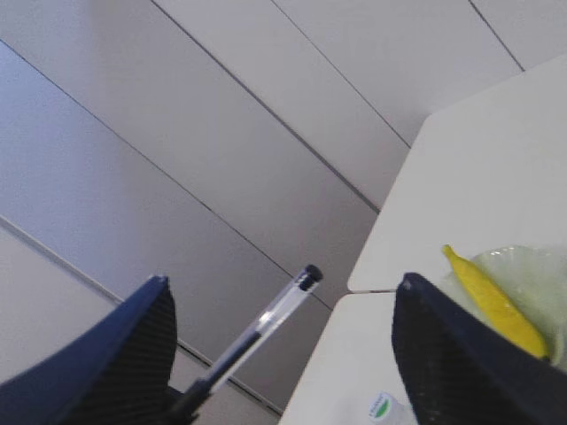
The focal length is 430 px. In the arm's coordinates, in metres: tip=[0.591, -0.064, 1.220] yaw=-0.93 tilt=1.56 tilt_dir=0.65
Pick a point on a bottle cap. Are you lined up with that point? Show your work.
Bottle cap: pixel (380, 409)
Where the gripper would land if lowered vertically: below the image
Offset right in the image ≈ -0.143 m
Offset up in the image ≈ 0.208 m
Image right, in the arm's axes = (cos(yaw), sin(yaw)) = (cos(-0.93), sin(-0.93)) = (0.598, -0.802)
Image up, in the arm's axes = (-sin(yaw), cos(yaw)) = (0.802, 0.598)
Move = offset right × image right + offset up × image up = -0.143 × (0.598, -0.802) + 0.208 × (0.802, 0.598) = (0.081, 0.239) m
Goal = tip + move = (0.591, -0.064) + (0.081, 0.239) = (0.672, 0.175) m
Distance to move = √(0.081² + 0.239²) = 0.252 m
Lined up (within 0.02 m)? 0.252 ≥ 0.02, so no
